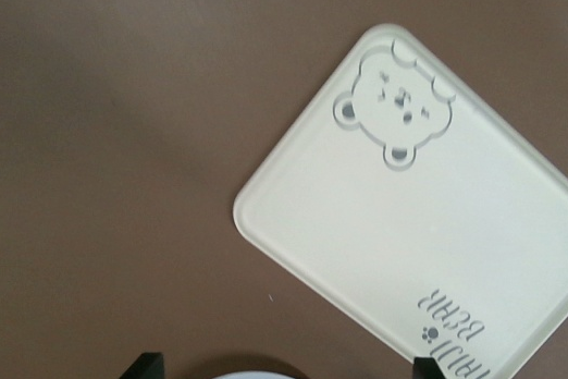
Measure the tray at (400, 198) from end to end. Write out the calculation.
Physical span ≈ 38.1 cm
Opposite edges: (302, 113), (550, 333)
Apparent span = √((550 - 302)² + (333 - 113)²) = 332 px
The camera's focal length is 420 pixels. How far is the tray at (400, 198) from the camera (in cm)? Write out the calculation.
Distance = focal length × physical span / apparent span = 420 × 38.1 / 332 = 48.2 cm
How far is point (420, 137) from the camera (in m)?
0.447
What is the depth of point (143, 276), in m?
0.453
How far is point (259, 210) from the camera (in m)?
0.445
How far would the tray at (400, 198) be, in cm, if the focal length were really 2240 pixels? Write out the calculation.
Distance = focal length × physical span / apparent span = 2240 × 38.1 / 332 = 257.1 cm
